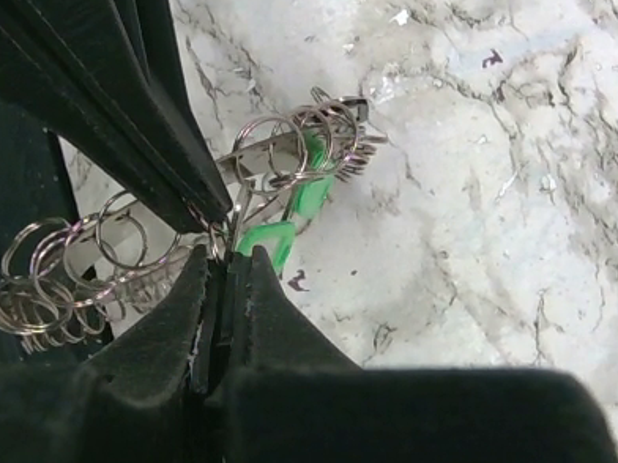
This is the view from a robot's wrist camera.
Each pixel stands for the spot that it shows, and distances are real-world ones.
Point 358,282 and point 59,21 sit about 20.7 cm from each other.
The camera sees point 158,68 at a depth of 14.9 cm.
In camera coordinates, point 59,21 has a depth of 10.4 cm.
